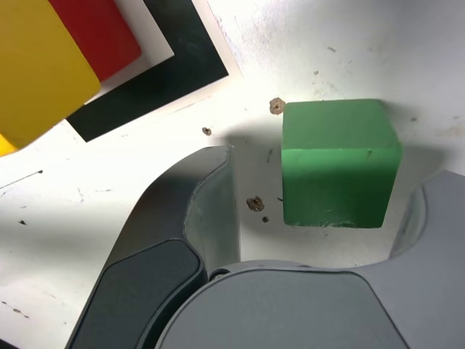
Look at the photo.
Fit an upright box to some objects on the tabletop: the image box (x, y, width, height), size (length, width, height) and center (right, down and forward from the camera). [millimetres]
1. green cube: [282, 100, 120, 128], [39, 38, 40], [43, -7, 122] mm

